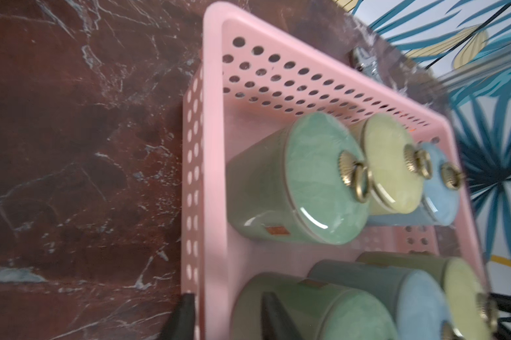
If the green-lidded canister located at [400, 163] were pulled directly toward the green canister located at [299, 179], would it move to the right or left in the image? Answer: left
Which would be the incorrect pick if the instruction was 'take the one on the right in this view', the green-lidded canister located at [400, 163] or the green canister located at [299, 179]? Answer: the green canister
